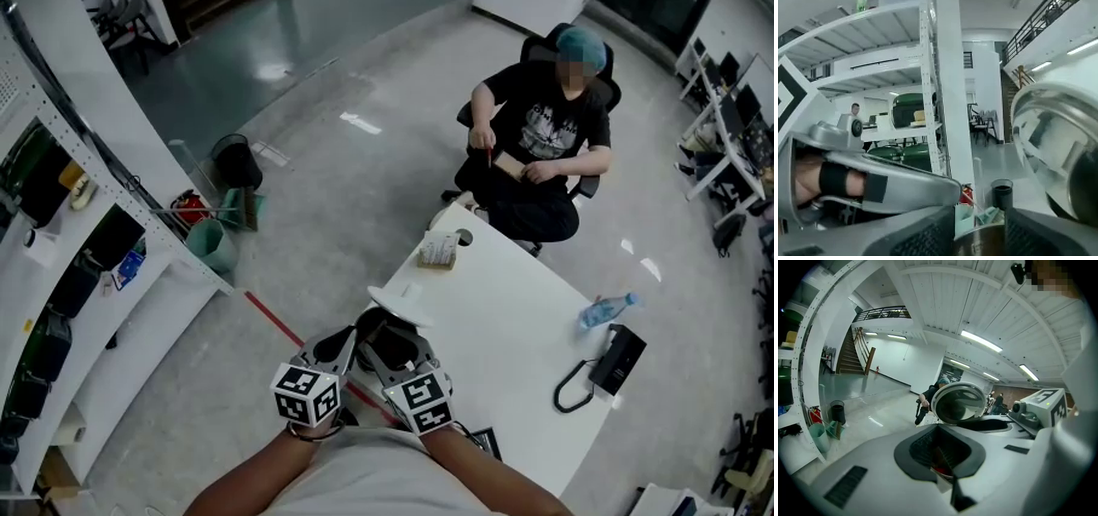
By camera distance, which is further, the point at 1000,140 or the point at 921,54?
the point at 1000,140

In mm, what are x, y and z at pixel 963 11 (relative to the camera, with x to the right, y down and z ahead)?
(878, -5189, 6070)

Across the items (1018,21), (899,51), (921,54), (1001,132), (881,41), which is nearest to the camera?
(921,54)

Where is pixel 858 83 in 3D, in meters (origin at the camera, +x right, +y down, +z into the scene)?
(-0.673, -0.364, 1.288)

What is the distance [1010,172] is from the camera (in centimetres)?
203.0

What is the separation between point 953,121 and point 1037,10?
15.109ft

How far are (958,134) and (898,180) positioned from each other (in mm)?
1296

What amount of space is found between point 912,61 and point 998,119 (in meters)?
2.703

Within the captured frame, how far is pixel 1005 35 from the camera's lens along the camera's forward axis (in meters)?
6.625

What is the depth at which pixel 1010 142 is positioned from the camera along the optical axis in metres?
3.317

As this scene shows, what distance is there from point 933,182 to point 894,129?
3.244 ft

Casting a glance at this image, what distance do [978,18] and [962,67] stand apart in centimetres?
675.2

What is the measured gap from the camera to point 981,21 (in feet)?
20.317

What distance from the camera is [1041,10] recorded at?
3.200m

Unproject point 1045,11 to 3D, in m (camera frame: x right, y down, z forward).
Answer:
(2.794, -3.391, 3.129)

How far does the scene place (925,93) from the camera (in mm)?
966

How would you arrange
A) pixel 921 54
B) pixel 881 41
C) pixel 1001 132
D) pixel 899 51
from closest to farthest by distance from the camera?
pixel 921 54, pixel 899 51, pixel 881 41, pixel 1001 132

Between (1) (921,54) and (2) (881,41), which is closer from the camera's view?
(1) (921,54)

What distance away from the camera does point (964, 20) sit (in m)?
6.342

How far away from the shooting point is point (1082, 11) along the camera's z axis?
1687 millimetres

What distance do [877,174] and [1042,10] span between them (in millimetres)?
5267

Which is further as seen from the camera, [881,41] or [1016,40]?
[1016,40]

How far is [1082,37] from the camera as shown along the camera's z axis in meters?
2.545
